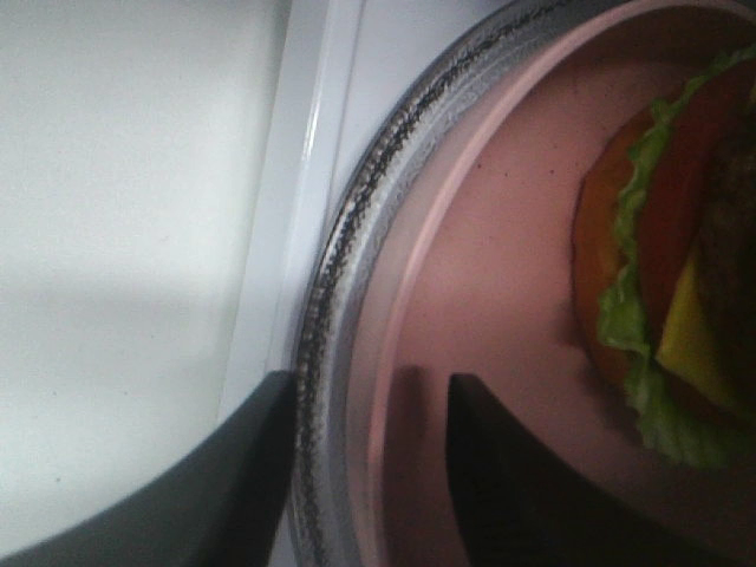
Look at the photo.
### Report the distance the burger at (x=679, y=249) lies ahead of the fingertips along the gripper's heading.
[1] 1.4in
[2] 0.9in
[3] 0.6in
1

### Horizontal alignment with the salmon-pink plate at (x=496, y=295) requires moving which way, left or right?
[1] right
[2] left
1

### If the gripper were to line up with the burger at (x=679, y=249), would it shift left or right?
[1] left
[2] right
2

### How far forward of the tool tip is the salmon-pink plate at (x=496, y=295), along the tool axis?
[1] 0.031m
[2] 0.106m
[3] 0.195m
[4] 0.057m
4

